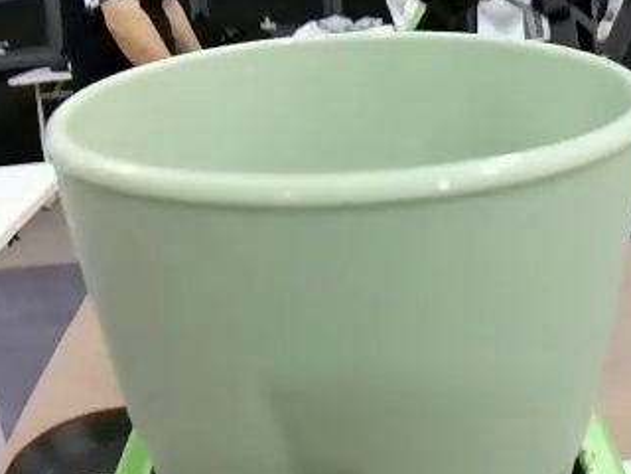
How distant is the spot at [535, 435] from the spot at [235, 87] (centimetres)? ~8.1 centimetres
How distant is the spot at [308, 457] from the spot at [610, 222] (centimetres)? ~4.4 centimetres
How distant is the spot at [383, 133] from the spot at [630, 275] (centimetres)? ~47.8 centimetres
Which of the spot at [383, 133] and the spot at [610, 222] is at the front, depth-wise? the spot at [610, 222]
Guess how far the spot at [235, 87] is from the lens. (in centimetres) ~12.9 centimetres
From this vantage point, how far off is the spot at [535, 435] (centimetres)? ~8.5 centimetres
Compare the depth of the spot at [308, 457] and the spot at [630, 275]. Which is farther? the spot at [630, 275]
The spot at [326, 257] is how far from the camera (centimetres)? ~6.6 centimetres
